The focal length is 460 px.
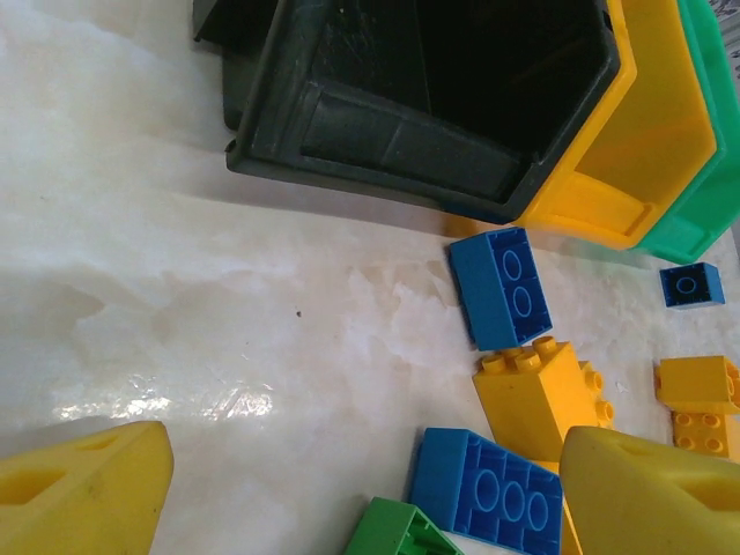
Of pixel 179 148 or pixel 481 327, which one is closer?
pixel 179 148

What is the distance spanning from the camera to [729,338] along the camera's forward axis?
1.561ft

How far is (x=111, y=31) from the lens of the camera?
4.95 inches

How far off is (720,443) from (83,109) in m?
0.396

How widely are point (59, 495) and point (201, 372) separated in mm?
60

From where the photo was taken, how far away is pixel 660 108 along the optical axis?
9.63 inches

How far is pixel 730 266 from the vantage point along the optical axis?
54.8 cm

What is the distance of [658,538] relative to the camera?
65 mm

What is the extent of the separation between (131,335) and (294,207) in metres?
0.066

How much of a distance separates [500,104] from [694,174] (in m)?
0.133

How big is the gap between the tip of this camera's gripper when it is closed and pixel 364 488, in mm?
64

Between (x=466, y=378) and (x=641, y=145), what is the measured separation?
0.172m

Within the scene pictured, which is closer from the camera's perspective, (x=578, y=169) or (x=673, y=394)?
(x=578, y=169)

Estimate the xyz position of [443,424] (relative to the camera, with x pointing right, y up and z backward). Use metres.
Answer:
(0.032, -0.056, -0.178)

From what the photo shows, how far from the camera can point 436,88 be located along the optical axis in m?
0.207

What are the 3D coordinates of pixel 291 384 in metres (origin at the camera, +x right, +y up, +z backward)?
(-0.022, -0.032, -0.139)

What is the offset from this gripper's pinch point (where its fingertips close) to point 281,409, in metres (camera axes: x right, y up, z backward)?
(-0.025, -0.004, -0.042)

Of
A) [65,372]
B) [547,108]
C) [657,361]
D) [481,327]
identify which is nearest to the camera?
[65,372]

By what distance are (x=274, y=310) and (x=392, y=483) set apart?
0.240 feet

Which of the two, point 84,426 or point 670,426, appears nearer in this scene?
point 84,426

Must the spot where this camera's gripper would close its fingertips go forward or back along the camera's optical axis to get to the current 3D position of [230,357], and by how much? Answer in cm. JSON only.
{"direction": "forward", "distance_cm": 3.5}

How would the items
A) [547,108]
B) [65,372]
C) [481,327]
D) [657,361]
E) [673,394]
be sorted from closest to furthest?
[65,372], [547,108], [481,327], [673,394], [657,361]

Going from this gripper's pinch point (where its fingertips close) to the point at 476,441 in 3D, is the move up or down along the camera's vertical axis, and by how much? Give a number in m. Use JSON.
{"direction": "down", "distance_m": 0.020}

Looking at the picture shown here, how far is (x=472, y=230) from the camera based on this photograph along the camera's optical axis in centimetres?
21.6

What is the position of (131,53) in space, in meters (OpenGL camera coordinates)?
(-0.066, 0.065, -0.128)

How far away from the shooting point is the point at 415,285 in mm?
184

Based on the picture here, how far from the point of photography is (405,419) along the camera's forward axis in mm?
166
